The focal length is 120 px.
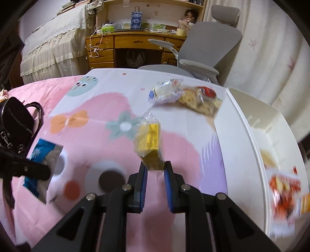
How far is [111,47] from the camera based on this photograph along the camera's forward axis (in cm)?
90.5

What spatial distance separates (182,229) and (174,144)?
14.1 cm

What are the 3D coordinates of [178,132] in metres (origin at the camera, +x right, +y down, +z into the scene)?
(0.043, -0.002, 0.220)

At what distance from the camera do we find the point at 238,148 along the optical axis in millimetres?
145

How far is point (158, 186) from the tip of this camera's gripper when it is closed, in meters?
0.049

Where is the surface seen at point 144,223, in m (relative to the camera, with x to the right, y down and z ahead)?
(-0.014, 0.119, 0.123)

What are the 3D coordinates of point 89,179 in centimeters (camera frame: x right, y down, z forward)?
(-10.0, 6.9, 14.9)

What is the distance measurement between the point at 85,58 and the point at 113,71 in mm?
1166

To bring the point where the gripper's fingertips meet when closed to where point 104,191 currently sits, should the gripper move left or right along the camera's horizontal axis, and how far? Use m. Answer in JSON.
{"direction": "left", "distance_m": 0.073}

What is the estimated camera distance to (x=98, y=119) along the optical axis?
0.720ft

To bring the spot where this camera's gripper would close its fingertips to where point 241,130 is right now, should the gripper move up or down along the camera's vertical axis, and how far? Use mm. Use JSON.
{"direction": "up", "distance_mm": 41}

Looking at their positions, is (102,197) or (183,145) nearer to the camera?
(102,197)

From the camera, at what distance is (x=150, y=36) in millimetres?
828

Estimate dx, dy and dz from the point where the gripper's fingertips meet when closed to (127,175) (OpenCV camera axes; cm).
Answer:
(-4.3, 2.4, 3.4)

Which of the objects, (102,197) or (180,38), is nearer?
(102,197)

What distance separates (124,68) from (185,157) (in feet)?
1.200

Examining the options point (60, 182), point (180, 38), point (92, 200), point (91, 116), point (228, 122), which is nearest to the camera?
point (92, 200)

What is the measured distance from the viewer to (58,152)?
4.22 inches

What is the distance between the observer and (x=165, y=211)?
13.6cm

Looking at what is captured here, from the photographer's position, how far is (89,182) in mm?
146

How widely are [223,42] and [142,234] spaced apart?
0.855 metres

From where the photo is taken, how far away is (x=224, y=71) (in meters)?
0.531

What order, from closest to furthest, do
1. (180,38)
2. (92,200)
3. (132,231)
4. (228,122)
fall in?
(92,200)
(132,231)
(228,122)
(180,38)

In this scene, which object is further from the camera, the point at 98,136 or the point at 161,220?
the point at 98,136

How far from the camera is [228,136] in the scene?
6.97 inches

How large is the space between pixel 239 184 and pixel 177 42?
116.5cm

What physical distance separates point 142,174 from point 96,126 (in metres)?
0.160
